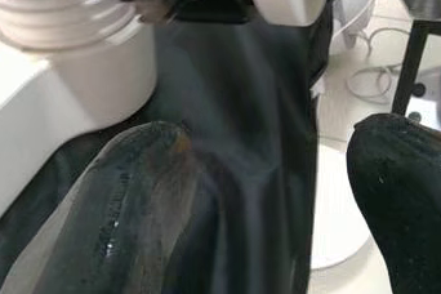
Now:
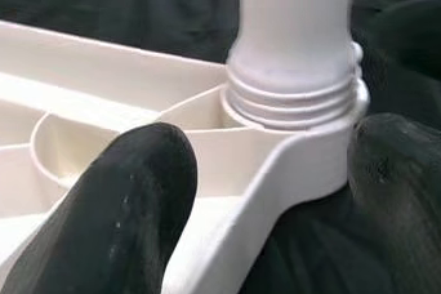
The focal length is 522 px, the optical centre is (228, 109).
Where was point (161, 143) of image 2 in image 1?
on the gripper
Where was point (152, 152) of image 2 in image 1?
on the gripper
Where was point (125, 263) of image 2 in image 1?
on the gripper
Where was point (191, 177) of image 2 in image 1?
on the gripper
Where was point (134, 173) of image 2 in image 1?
on the gripper
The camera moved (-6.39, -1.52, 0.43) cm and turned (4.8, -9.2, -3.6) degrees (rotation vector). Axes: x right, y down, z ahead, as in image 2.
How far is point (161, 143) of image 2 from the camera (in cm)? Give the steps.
Match in image 1: it moves with the camera, so can't triangulate
Estimated depth ~ 8.8 cm
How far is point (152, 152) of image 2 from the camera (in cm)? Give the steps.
Match in image 1: it moves with the camera, so can't triangulate
Estimated depth ~ 8.3 cm
